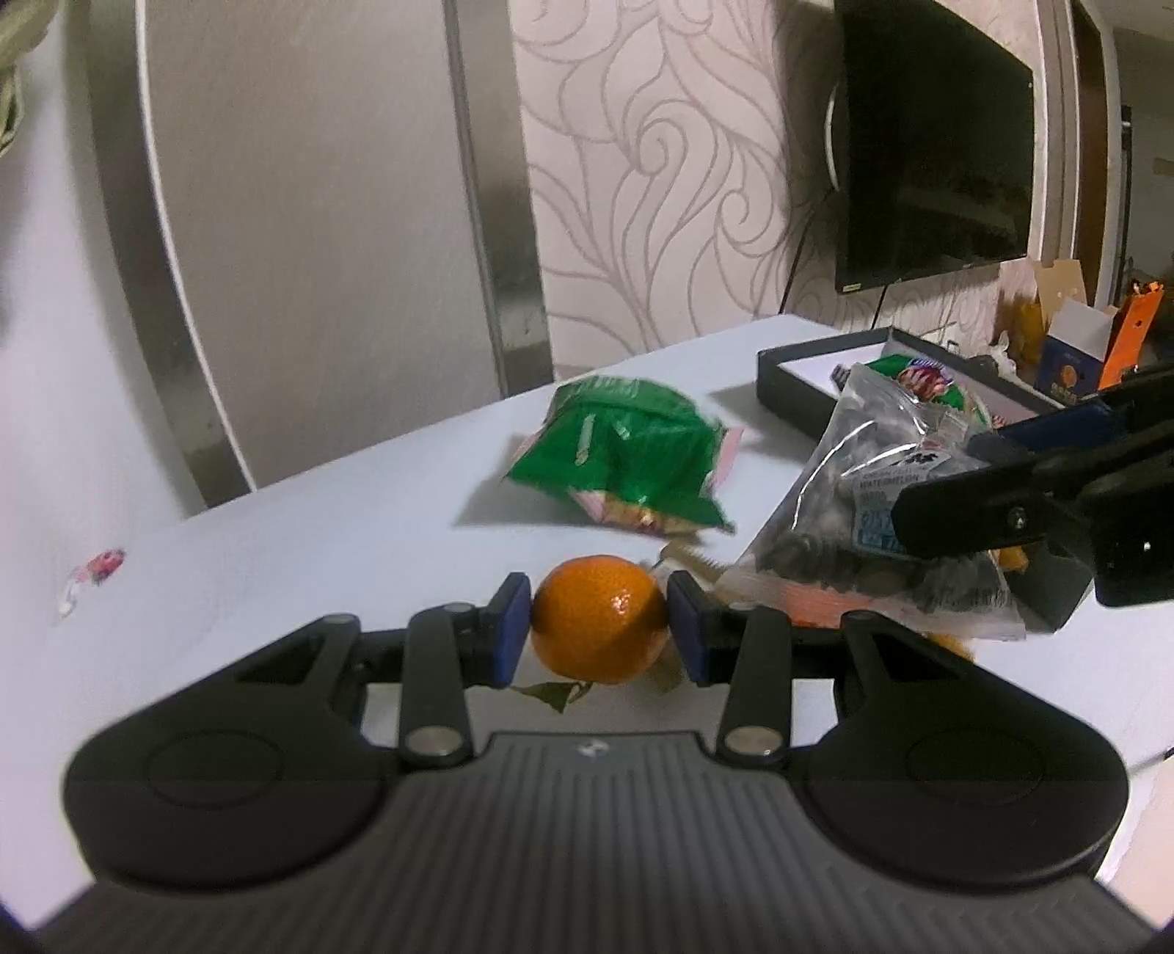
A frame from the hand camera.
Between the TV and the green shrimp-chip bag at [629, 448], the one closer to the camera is the green shrimp-chip bag.
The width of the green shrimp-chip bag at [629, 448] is 8.7 centimeters.
